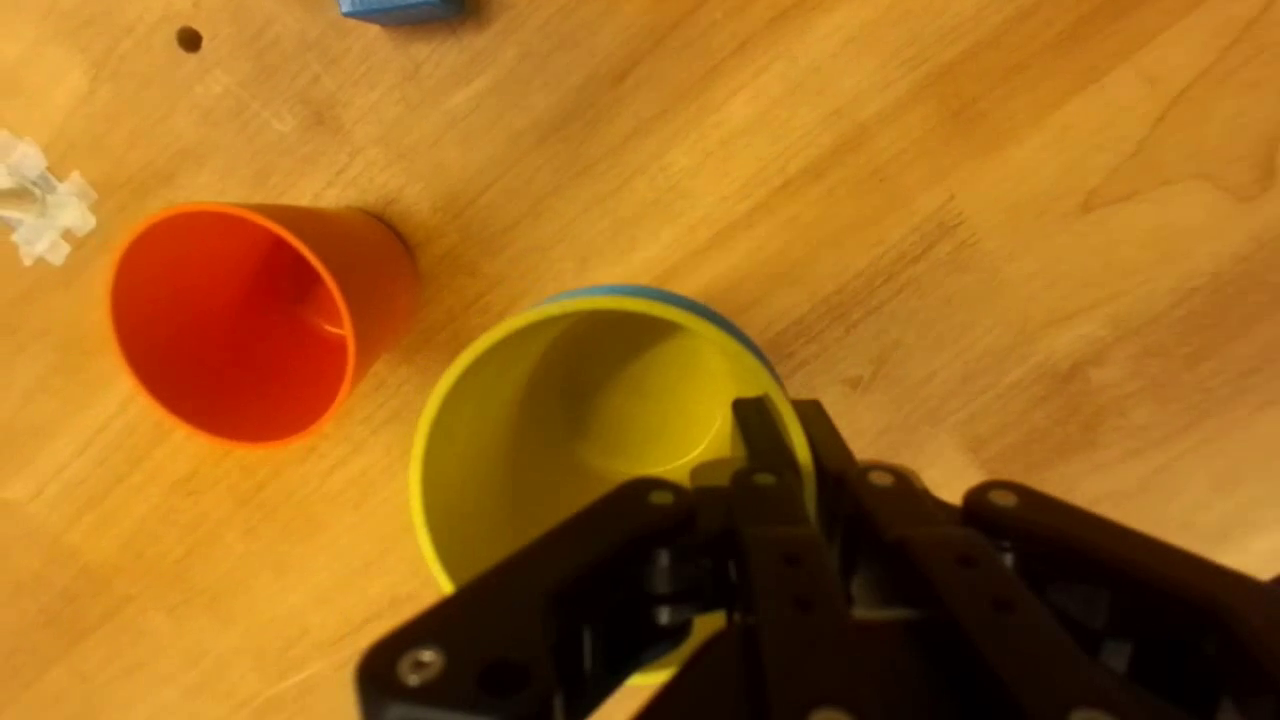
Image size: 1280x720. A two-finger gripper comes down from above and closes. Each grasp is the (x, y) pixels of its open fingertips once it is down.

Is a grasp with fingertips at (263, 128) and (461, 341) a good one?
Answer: No

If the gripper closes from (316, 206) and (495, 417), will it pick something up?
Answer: No

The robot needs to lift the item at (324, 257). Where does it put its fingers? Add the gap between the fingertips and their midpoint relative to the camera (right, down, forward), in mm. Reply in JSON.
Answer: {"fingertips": [[204, 183], [348, 421]], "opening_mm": 90, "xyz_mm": [-123, -19, 249]}

